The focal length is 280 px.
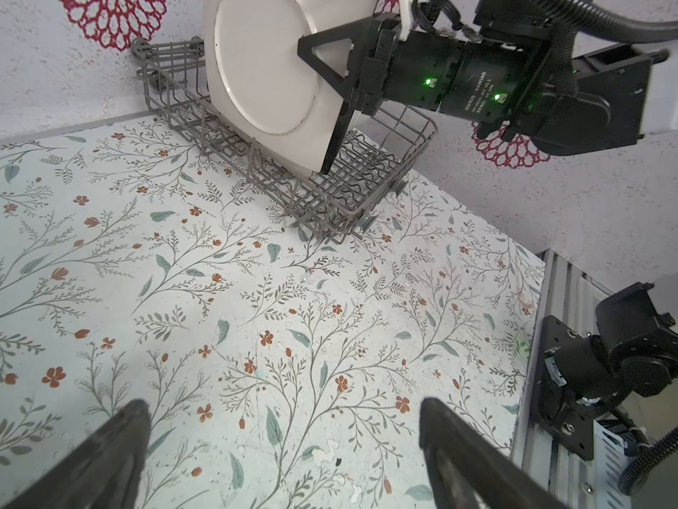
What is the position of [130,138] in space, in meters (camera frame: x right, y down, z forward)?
(-0.341, -0.180, 0.413)

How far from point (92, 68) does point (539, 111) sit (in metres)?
0.598

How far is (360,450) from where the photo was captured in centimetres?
29.3

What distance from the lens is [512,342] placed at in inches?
18.79

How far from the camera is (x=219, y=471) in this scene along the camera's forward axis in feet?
0.760

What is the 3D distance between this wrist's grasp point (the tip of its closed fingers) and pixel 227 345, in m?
0.230

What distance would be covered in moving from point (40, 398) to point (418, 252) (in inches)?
20.15

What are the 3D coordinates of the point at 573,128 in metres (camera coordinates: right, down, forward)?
(0.181, -0.094, 0.262)

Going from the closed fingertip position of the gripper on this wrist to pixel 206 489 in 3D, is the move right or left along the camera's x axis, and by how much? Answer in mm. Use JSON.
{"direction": "left", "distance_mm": 92}

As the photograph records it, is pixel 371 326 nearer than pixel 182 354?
No

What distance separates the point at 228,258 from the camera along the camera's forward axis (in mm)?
357

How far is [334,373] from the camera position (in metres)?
0.328

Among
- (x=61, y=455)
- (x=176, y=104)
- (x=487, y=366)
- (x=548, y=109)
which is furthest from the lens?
(x=176, y=104)

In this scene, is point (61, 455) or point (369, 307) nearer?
point (61, 455)

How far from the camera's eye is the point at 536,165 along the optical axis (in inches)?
25.66

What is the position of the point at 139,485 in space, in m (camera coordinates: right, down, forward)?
(-0.158, 0.173, 0.203)

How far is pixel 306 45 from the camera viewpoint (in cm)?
29.3

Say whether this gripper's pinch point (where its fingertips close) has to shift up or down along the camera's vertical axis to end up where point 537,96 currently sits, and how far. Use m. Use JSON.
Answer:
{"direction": "up", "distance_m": 0.168}

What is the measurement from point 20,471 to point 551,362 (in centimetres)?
59.6

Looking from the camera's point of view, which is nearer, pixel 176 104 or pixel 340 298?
pixel 340 298

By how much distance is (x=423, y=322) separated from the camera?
42.9cm

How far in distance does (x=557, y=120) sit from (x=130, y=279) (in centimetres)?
42.7

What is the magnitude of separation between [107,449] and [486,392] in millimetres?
430

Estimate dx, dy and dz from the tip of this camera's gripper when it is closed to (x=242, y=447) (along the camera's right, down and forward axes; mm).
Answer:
(-70, 114, 156)

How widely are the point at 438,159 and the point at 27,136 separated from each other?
0.800 meters

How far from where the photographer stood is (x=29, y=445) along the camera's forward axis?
18.4 centimetres

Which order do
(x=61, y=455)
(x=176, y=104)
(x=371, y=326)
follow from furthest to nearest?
(x=176, y=104)
(x=371, y=326)
(x=61, y=455)
